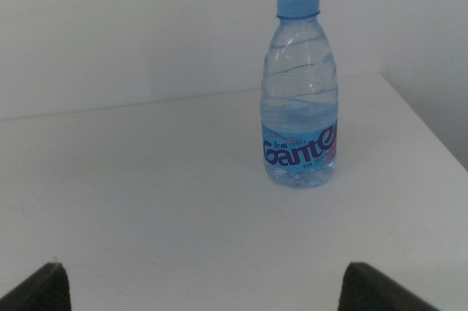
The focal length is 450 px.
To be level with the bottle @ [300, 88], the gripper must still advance 26.6 cm.
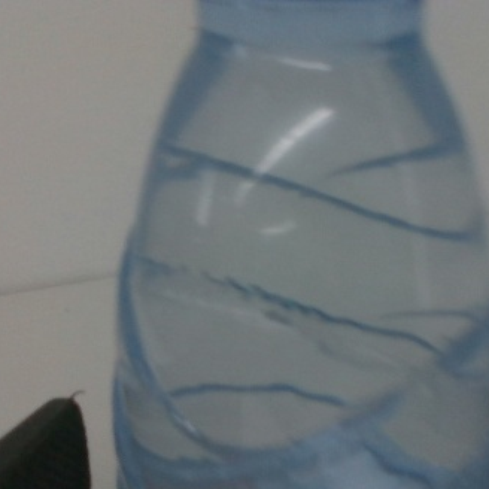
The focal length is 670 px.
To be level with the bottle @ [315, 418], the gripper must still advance 10.1 cm.
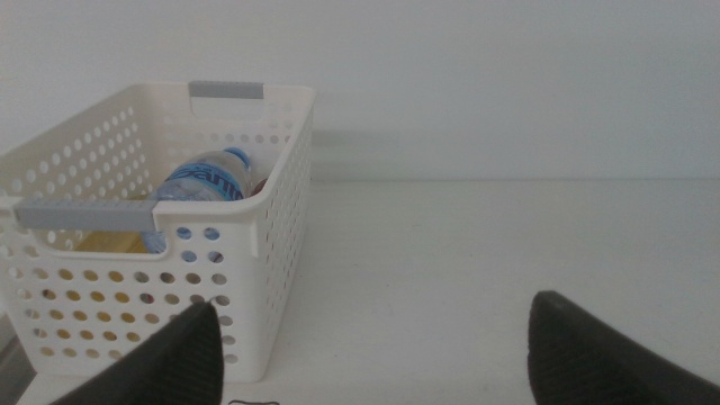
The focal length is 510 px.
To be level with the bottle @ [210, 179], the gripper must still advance 26.6 cm.
